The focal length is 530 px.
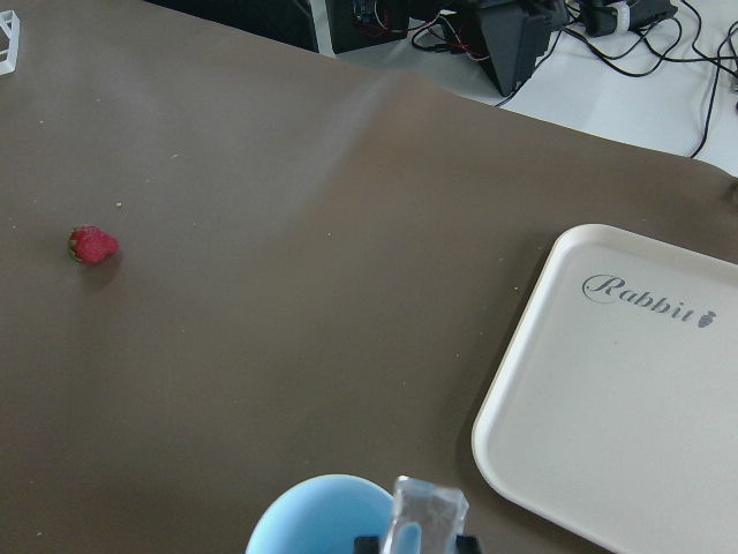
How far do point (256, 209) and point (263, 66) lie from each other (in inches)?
8.45

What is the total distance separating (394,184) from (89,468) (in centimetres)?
31.4

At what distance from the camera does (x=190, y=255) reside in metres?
0.441

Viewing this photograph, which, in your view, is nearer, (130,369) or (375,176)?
(130,369)

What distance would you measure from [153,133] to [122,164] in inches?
1.90

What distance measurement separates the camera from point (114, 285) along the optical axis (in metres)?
0.430

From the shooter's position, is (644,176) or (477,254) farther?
(644,176)

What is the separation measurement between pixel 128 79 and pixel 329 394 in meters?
0.455

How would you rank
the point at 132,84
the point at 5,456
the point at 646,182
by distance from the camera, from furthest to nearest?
1. the point at 132,84
2. the point at 646,182
3. the point at 5,456

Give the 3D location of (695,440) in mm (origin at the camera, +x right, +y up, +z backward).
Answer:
(197, -100, -321)

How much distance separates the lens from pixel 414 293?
15.79 inches

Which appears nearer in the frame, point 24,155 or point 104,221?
point 104,221

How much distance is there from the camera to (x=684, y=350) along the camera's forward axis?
0.355m

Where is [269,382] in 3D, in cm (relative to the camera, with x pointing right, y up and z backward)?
(-7.0, -7.4, -36.9)

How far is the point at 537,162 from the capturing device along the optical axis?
1.535 ft

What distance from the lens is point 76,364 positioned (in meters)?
0.390

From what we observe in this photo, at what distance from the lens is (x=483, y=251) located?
0.418 m

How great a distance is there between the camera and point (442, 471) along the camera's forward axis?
325mm

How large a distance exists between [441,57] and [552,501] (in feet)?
2.021

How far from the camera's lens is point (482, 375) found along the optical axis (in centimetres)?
35.8

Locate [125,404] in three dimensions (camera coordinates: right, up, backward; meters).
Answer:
(-0.170, -0.089, -0.369)

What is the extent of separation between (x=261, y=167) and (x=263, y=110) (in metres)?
0.086

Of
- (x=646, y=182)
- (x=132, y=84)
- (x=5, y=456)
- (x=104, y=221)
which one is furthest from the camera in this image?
(x=132, y=84)
